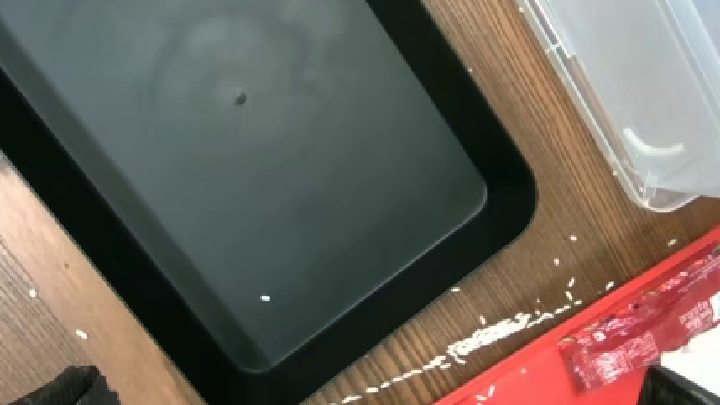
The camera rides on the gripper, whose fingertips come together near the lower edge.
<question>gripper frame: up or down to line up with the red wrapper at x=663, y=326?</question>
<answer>down</answer>
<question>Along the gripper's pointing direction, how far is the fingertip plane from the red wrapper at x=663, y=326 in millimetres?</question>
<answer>178 mm</answer>
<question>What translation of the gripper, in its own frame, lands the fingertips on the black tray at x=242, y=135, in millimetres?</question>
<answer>69 mm to the left, 20 mm down, 197 mm forward</answer>
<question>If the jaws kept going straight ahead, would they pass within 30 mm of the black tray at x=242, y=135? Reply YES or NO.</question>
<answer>NO</answer>
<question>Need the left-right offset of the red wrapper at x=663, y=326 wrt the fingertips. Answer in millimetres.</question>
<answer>165 mm to the right</answer>
